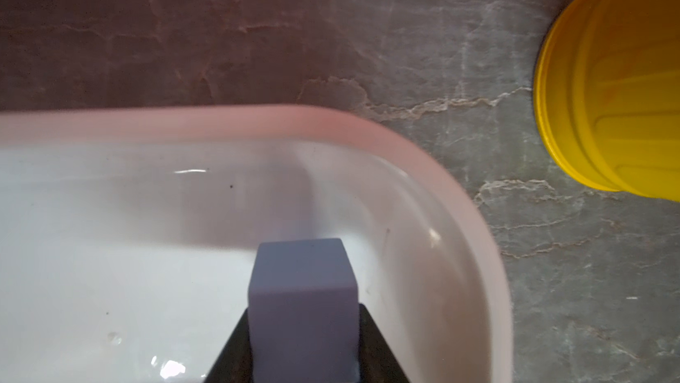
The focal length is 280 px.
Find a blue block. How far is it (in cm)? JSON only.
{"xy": [304, 315], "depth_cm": 7.6}
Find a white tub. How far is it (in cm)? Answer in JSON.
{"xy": [94, 223], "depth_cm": 11.0}
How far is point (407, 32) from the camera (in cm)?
11.8
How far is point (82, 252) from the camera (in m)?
0.110
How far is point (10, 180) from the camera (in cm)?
10.7
